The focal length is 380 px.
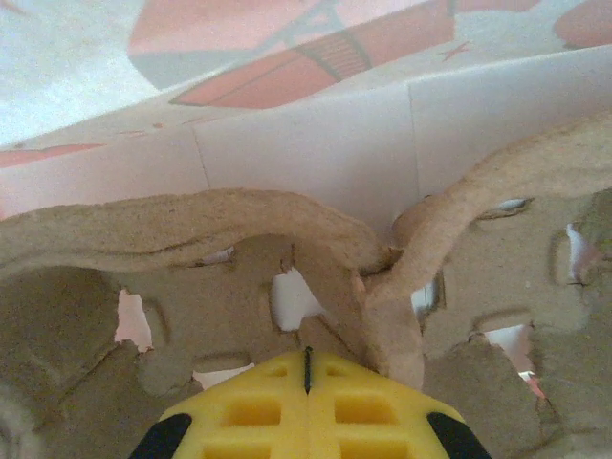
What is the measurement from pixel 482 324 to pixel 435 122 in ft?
0.239

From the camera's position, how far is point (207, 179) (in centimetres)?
11.6

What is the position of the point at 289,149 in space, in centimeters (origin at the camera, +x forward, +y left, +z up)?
(11.3, 0.4, 2.4)

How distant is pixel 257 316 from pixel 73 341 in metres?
0.054

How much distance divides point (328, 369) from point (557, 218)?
9.1 centimetres

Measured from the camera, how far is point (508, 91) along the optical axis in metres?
0.107

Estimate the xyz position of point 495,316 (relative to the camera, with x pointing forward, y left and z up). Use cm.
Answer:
(13.2, -6.9, -3.0)

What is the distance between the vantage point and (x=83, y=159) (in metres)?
0.113

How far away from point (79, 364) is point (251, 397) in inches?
2.45

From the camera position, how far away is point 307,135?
0.365ft

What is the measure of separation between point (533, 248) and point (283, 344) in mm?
90

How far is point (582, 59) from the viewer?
0.342 feet

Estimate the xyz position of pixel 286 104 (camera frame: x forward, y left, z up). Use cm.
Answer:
(10.7, 0.4, 3.6)

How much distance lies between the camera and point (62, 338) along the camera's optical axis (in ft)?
0.327

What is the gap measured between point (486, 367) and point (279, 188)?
9.4cm

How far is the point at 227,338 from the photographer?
130 mm

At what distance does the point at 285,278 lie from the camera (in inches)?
4.99

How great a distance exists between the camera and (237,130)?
4.34 inches
